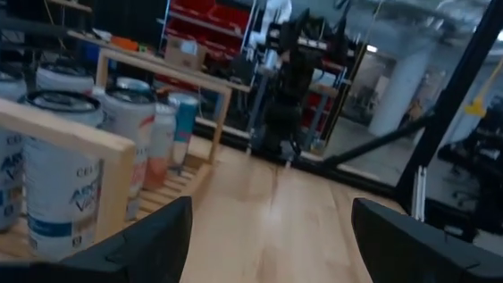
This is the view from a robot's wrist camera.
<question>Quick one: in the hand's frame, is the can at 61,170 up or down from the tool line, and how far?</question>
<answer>down by 3.0 centimetres</answer>
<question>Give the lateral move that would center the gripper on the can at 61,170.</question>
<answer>left by 16.9 centimetres</answer>
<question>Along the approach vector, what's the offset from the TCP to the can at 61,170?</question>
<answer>about 12.3 centimetres</answer>
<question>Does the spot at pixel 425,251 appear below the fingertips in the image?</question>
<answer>yes</answer>
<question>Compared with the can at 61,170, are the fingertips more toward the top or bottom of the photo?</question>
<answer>bottom</answer>
